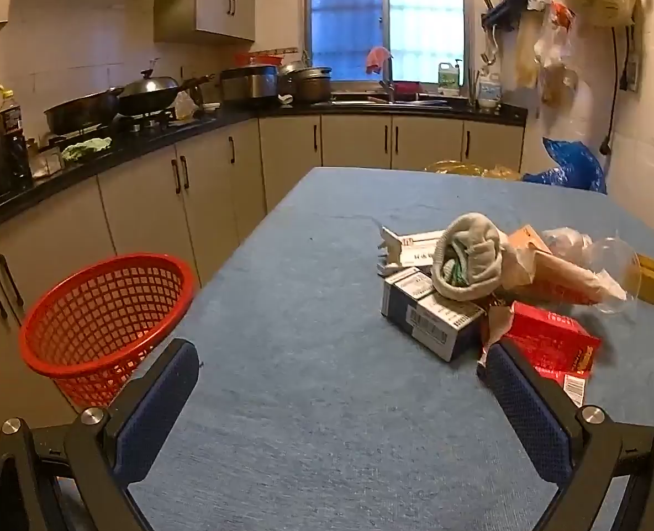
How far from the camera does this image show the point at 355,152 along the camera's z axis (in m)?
1.706

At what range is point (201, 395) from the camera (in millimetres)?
205

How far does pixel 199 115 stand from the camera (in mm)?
1611

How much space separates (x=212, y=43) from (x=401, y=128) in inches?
54.97

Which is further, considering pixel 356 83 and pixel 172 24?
pixel 356 83

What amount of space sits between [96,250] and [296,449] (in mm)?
889

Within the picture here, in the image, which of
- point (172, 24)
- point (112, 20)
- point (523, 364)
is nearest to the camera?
point (523, 364)

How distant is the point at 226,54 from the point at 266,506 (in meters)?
2.604

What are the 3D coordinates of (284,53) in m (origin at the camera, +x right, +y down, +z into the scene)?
(-0.307, -1.444, 1.984)

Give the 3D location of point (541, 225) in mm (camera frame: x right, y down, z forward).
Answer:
(325, -56, 438)

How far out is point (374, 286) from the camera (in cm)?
32.0

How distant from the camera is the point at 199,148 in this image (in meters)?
1.232

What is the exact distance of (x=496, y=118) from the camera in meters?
1.456

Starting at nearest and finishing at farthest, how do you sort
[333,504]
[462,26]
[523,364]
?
[523,364] < [333,504] < [462,26]

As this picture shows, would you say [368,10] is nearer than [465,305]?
No

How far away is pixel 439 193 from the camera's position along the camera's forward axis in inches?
22.02

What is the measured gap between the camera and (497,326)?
227 mm

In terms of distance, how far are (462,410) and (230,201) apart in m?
1.530

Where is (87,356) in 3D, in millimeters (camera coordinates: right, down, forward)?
(-300, 118, 337)

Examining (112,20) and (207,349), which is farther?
(112,20)

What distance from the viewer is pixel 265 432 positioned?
185 millimetres

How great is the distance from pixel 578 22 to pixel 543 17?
1.635 feet

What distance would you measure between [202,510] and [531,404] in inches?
6.41
